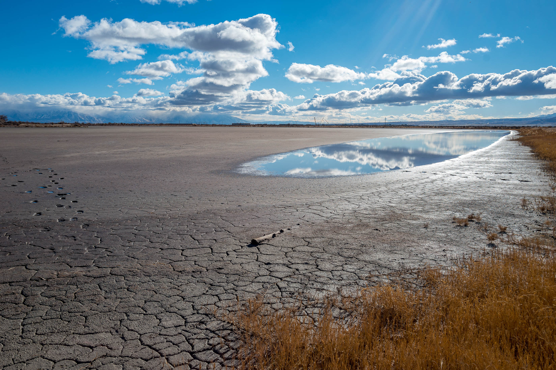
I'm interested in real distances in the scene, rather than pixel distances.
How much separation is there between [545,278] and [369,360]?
97.3 inches

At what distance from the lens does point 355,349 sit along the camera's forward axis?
263 cm

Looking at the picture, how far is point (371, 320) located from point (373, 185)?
830cm

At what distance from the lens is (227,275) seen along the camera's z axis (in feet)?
13.9

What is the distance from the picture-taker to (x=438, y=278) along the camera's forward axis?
3932 millimetres

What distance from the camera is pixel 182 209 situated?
748 centimetres

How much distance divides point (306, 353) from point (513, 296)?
2.20m

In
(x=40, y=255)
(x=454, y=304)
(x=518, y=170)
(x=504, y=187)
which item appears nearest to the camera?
(x=454, y=304)

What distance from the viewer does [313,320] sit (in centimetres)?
325

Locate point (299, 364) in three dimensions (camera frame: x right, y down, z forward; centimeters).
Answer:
(17, 144, 255)

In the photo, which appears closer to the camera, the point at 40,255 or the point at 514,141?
the point at 40,255

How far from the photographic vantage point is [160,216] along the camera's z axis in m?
6.97

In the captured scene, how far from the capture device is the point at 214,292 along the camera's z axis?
380cm

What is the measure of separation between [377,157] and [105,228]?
1749cm

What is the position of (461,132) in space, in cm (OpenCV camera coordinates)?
(4504, -1280, 7794)

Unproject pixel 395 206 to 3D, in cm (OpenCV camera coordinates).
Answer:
(293, 54, 792)

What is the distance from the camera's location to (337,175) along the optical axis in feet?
42.5

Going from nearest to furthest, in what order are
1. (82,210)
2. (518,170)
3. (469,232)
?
(469,232), (82,210), (518,170)

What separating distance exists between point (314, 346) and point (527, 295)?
7.06ft

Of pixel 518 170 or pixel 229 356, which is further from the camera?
pixel 518 170

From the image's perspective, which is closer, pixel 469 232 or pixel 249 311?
pixel 249 311

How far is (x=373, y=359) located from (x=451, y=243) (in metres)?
3.66

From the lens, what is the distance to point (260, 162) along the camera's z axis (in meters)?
17.1
